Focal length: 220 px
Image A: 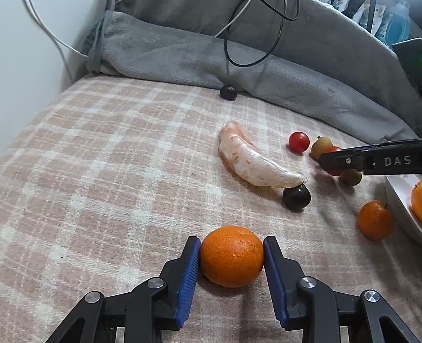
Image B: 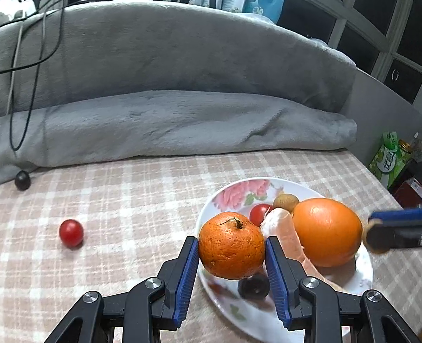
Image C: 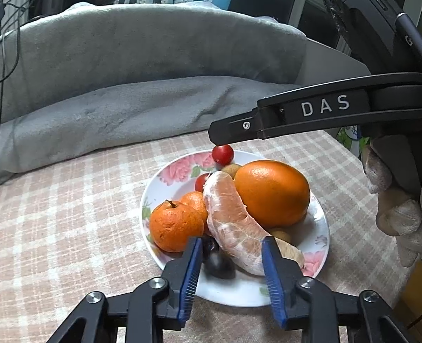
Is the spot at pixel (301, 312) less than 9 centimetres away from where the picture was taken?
yes
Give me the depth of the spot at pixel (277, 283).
7.6 centimetres or so.
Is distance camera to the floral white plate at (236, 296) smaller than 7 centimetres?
no
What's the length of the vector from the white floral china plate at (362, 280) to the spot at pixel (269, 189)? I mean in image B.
Close to 13.9 centimetres.
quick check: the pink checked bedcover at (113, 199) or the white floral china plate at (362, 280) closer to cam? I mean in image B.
Closer: the white floral china plate
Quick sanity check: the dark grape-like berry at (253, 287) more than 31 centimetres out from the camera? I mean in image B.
no
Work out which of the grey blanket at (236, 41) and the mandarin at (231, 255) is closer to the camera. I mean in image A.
The mandarin is closer.
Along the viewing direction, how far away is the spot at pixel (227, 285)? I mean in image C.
Looks like 14.2 centimetres.
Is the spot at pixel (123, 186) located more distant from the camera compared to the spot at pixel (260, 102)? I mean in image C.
yes
